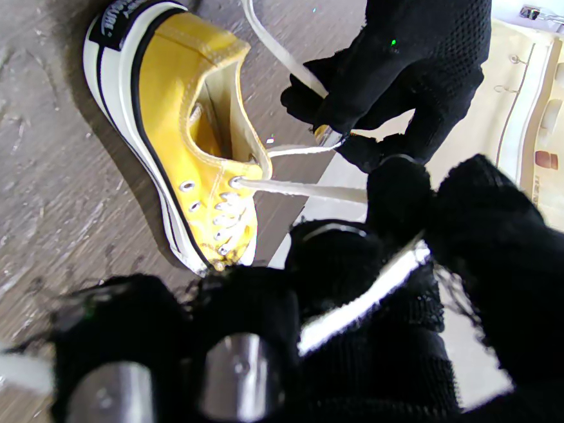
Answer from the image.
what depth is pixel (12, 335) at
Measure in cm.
17 centimetres
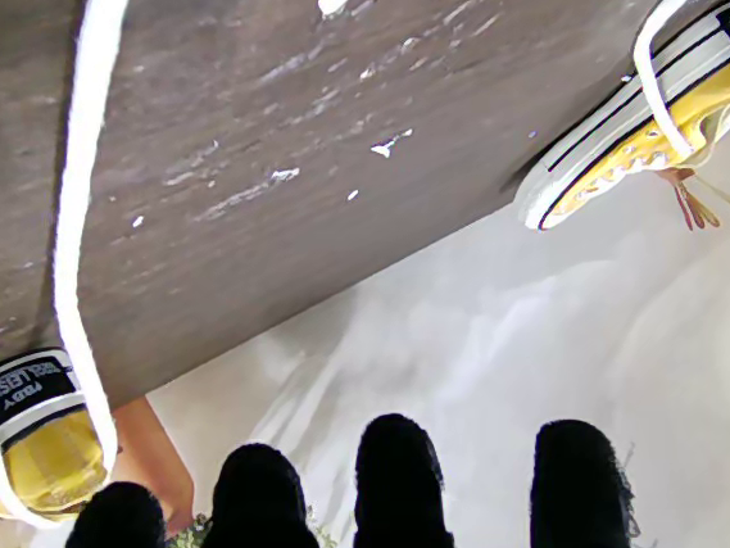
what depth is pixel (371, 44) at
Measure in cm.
22 centimetres
